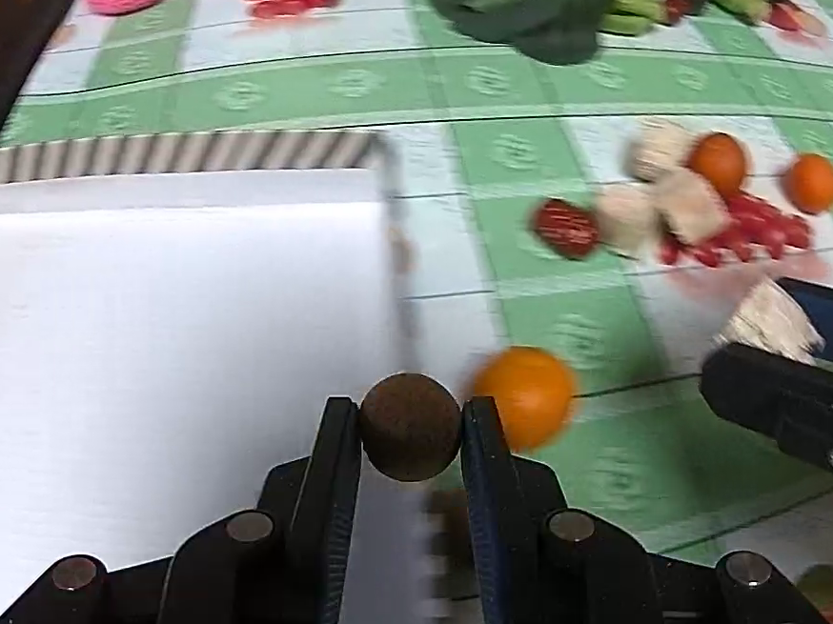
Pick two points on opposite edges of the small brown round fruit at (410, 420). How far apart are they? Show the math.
Real span ≈ 2.3 cm
Opposite edges: (410, 372), (410, 482)
Span in the image = 482 − 372 = 110 px
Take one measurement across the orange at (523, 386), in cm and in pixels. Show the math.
Real span ≈ 3.1 cm
Opposite edges: (497, 353), (560, 433)
Span in the image = √((560 − 497)² + (433 − 353)²) = 102 px
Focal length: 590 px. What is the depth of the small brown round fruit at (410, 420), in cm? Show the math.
Distance from the camera = focal length × real span ÷ span in the image = 590 × 2.3 ÷ 110 = 12.3 cm
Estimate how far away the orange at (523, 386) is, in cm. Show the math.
Distance from the camera = focal length × real span ÷ span in the image = 590 × 3.1 ÷ 102 = 17.9 cm
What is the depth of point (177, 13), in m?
0.334
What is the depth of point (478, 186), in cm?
25.0
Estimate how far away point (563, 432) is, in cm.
18.7
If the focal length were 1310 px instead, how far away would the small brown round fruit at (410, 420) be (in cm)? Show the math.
Distance from the camera = focal length × real span ÷ span in the image = 1310 × 2.3 ÷ 110 = 27.4 cm
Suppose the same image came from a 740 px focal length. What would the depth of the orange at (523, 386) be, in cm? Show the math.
Distance from the camera = focal length × real span ÷ span in the image = 740 × 3.1 ÷ 102 = 22.5 cm
